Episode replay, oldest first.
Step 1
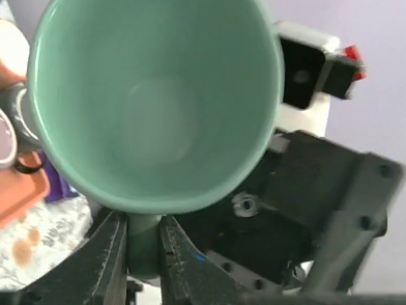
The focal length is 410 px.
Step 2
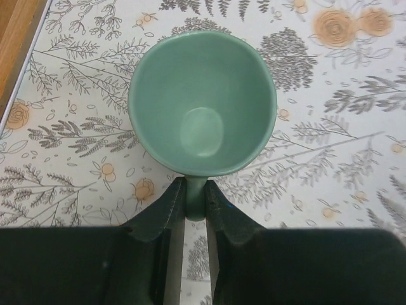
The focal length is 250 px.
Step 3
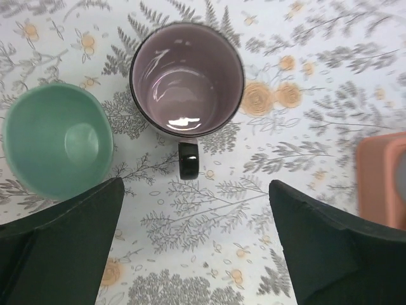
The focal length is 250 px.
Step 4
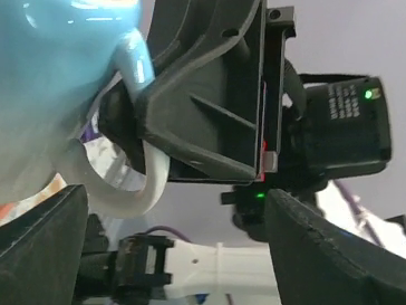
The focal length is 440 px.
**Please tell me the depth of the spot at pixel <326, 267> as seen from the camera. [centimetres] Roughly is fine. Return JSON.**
{"estimate_cm": 9}

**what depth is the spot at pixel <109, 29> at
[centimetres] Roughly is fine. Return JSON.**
{"estimate_cm": 13}

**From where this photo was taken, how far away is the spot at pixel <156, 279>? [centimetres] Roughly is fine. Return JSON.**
{"estimate_cm": 54}

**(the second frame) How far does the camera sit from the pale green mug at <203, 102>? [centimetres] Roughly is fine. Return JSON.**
{"estimate_cm": 19}

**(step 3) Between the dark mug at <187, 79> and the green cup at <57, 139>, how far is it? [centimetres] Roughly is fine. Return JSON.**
{"estimate_cm": 15}

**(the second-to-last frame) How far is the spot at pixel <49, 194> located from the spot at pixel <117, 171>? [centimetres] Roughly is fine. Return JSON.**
{"estimate_cm": 8}

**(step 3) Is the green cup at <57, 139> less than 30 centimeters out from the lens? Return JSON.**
{"estimate": true}

